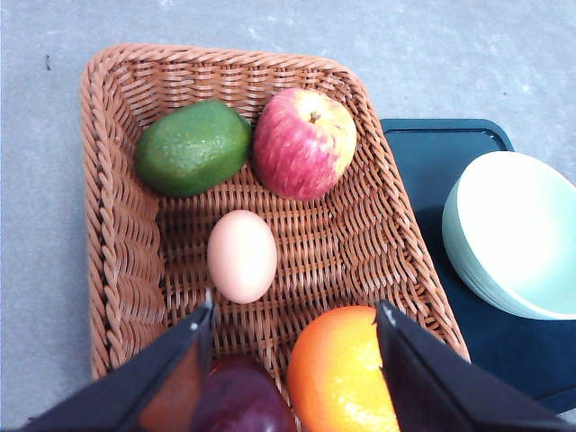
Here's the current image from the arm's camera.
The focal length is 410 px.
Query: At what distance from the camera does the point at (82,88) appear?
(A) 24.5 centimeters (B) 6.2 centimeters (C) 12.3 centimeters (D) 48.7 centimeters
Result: (A) 24.5 centimeters
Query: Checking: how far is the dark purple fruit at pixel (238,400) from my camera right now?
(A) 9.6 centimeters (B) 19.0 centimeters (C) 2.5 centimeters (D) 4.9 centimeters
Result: (B) 19.0 centimeters
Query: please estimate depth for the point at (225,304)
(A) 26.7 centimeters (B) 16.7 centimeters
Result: (A) 26.7 centimeters
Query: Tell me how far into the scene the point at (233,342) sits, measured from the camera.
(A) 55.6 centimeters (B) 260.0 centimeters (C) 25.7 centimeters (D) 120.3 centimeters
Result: (C) 25.7 centimeters
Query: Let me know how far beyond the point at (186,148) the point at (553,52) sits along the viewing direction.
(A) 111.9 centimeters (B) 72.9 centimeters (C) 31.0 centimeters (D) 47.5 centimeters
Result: (C) 31.0 centimeters
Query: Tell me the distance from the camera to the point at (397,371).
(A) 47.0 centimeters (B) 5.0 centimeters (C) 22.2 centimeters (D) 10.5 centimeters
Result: (D) 10.5 centimeters
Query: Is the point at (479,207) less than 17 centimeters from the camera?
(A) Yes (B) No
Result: (B) No
